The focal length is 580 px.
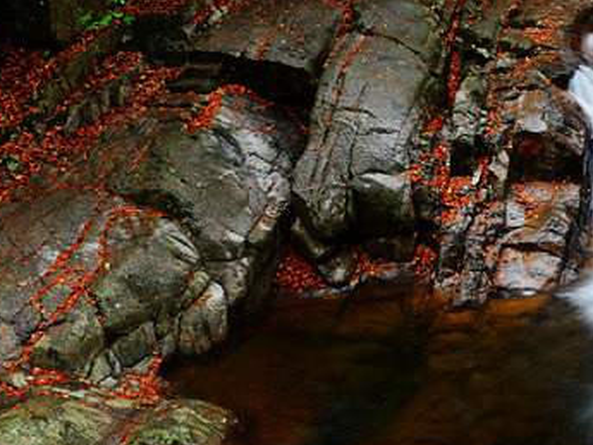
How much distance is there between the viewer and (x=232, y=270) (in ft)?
26.2

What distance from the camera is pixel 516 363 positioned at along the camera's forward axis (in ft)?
22.9

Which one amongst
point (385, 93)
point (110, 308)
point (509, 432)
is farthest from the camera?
point (385, 93)

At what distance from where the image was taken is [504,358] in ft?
23.1

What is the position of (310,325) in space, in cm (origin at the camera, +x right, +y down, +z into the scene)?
(20, 136, 798)

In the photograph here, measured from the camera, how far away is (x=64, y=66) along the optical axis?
390 inches

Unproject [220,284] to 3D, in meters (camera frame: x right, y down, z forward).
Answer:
(-0.99, 0.80, 7.88)

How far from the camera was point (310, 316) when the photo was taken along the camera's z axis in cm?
810

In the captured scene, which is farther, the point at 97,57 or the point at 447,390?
the point at 97,57

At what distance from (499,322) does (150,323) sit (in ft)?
14.5

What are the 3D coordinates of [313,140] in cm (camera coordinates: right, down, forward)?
(27, -125, 867)

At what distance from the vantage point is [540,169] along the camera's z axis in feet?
27.6

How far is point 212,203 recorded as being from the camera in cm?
826

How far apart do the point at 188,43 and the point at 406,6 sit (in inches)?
150

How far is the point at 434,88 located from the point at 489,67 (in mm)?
1078

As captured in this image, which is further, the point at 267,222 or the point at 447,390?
the point at 267,222

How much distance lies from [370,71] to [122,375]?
555 centimetres

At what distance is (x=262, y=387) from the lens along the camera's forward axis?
714cm

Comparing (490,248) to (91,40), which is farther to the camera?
(91,40)

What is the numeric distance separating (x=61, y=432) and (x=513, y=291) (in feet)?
18.4

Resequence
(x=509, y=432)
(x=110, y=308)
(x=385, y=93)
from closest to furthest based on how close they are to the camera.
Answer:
(x=509, y=432) → (x=110, y=308) → (x=385, y=93)

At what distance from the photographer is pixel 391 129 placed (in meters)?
8.49

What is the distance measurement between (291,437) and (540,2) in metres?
8.72
